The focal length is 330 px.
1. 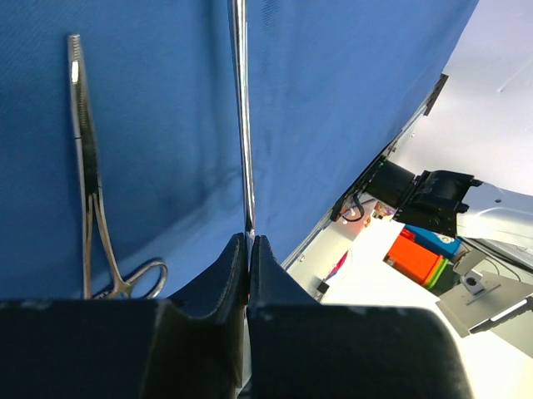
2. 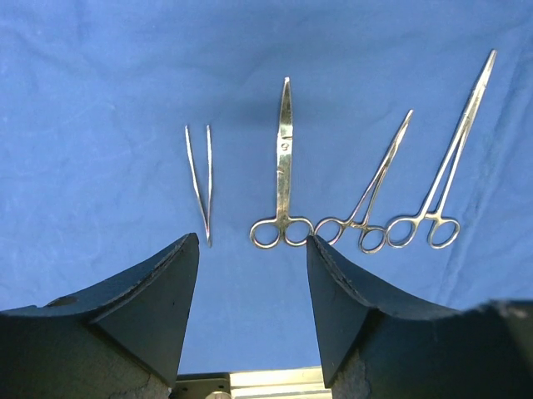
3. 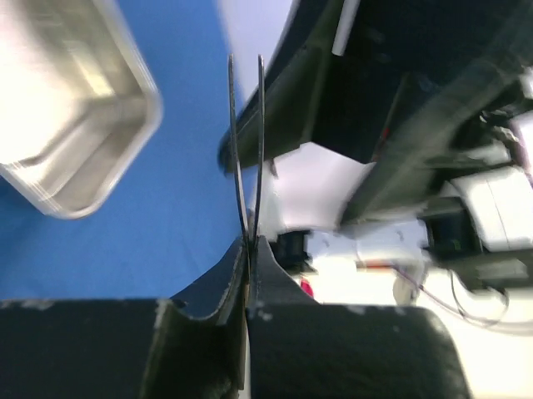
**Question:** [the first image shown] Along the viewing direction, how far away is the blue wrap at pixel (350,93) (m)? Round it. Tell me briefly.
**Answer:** I'd estimate 0.24 meters.

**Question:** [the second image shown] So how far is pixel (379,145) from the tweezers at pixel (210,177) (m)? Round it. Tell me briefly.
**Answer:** About 0.13 meters, straight-line.

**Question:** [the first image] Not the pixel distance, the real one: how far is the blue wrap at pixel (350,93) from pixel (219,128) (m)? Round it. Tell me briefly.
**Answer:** Looks like 0.14 meters.

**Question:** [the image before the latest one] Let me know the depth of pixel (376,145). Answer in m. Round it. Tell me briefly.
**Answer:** Looks like 0.24 meters.

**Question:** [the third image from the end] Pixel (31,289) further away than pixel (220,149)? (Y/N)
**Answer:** N.

